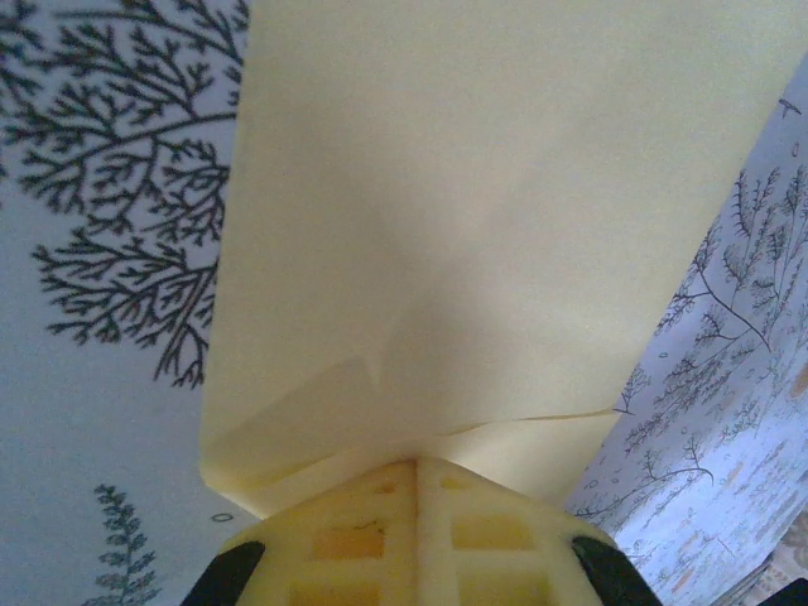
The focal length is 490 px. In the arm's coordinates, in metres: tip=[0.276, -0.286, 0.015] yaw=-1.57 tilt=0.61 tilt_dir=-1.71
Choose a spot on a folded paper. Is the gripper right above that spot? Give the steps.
Folded paper: pixel (479, 227)
Going straight down, the gripper lands at: (414, 479)
Offset right in the picture ≈ 0.012 m
Offset up in the picture ≈ 0.049 m
Picture right, in the arm's axes = (cos(yaw), sin(yaw)) = (cos(-1.57), sin(-1.57)) = (0.001, -1.000)
Picture up, in the arm's axes = (-sin(yaw), cos(yaw)) = (1.000, 0.001)
Move = offset right × picture right + offset up × picture up = 0.012 × (0.001, -1.000) + 0.049 × (1.000, 0.001) = (0.049, -0.012) m
New position = tip + move = (0.276, -0.286) + (0.049, -0.012) = (0.325, -0.298) m
Distance to move = √(0.049² + (-0.012)²) = 0.050 m
Lined up (within 0.02 m)? 0.050 ≥ 0.02, so no
